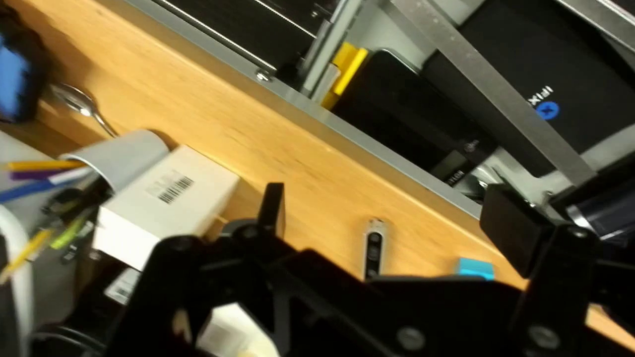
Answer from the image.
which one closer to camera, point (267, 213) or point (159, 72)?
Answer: For point (267, 213) versus point (159, 72), closer to the camera is point (267, 213).
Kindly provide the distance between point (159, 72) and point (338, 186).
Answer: The Euclidean distance from point (159, 72) to point (338, 186) measures 0.222 m.
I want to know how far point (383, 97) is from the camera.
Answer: The range from the camera to point (383, 97) is 0.465 m.
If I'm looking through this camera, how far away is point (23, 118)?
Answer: Point (23, 118) is at a depth of 0.386 m.
